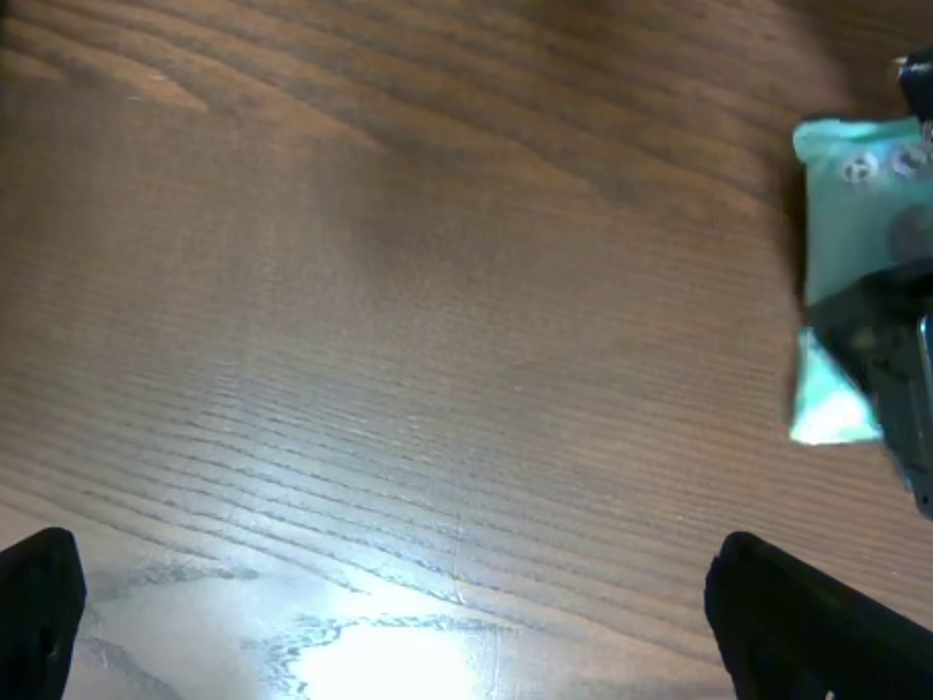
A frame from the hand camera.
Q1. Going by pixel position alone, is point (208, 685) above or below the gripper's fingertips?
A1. Below

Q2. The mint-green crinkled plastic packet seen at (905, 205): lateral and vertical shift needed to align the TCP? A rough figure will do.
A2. Right 191mm; up 10mm

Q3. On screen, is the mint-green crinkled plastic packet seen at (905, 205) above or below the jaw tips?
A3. Above

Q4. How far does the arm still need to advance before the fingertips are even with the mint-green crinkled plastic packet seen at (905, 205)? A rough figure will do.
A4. About 167mm

